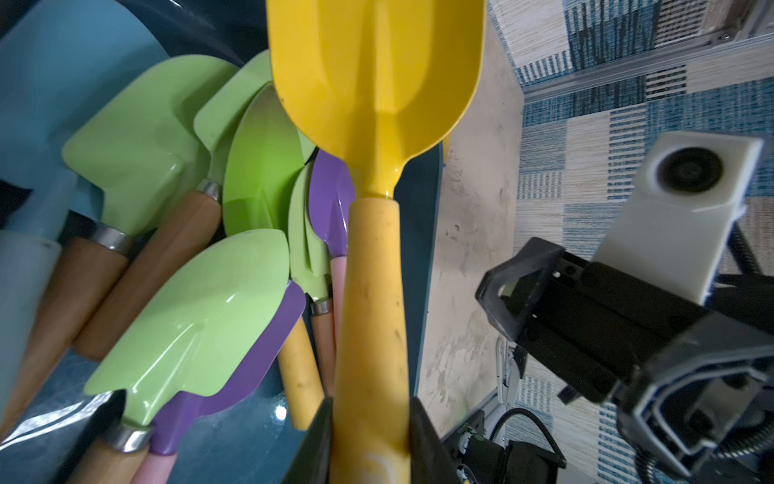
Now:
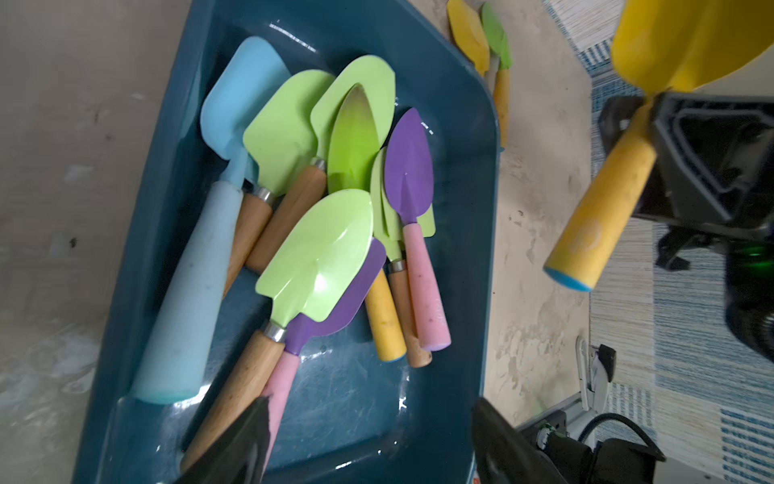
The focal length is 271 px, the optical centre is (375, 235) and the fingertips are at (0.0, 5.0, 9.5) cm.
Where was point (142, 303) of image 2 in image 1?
out of view
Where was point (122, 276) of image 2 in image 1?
out of view
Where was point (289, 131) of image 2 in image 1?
[161, 139]
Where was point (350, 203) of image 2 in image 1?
[253, 248]
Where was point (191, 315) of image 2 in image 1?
out of view
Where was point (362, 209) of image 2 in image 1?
[272, 252]
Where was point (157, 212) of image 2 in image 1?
out of view
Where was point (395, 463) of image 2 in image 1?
out of view
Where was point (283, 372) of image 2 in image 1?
[147, 483]
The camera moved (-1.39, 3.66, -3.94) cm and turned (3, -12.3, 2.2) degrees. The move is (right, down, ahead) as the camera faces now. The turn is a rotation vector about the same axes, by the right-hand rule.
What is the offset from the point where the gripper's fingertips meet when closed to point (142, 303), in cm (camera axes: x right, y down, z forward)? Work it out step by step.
In image 1: out of view, so can't triangulate
Estimated depth ≈ 10.9 cm
Right of the camera = (x - centre x) · depth / focal length = (142 - 375) · 10.9 / 271 = -9.4 cm
Down from the camera = (y - centre y) · depth / focal length = (303 - 235) · 10.9 / 271 = 2.7 cm
Offset = (right, down, depth) - fingertips = (-9.4, 2.7, 10.9) - (0.0, 5.0, 9.5) = (-9.4, -2.3, 1.4) cm
Between the fingers? no
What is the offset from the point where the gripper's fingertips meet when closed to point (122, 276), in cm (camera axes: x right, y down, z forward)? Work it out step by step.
In image 1: out of view, so can't triangulate
Estimated depth ≈ 10.2 cm
Right of the camera = (x - centre x) · depth / focal length = (122 - 375) · 10.2 / 271 = -9.5 cm
Down from the camera = (y - centre y) · depth / focal length = (276 - 235) · 10.2 / 271 = 1.5 cm
Offset = (right, down, depth) - fingertips = (-9.5, 1.5, 10.2) - (0.0, 5.0, 9.5) = (-9.5, -3.5, 0.7) cm
Between the fingers? no
